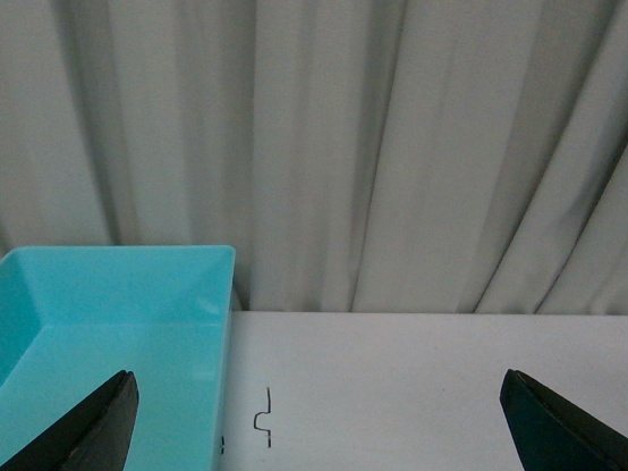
Measure the sideways offset of the turquoise bin at pixel (78,373) from the jaws.
Left 8.2in
For the hand to aim right at the turquoise bin at pixel (78,373), up or down according to its camera?
Down
So how far away from us is the turquoise bin at pixel (78,373) in this picture?
18.3in
